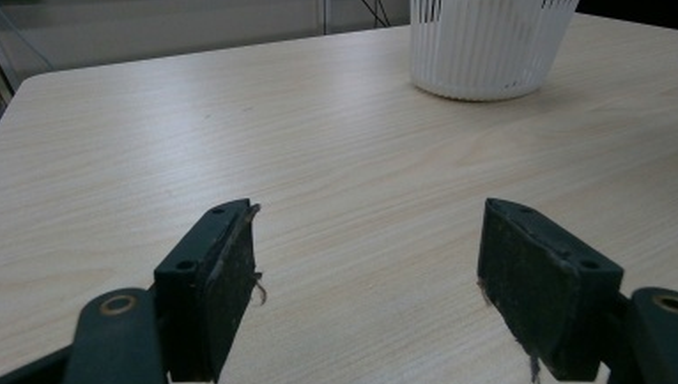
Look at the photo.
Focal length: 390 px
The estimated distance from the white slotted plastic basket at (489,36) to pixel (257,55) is 275 millimeters.
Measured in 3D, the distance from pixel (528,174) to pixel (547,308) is 199 millimeters.
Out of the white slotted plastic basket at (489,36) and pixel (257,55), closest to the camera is the white slotted plastic basket at (489,36).
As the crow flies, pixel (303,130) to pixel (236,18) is 1412 millimeters.
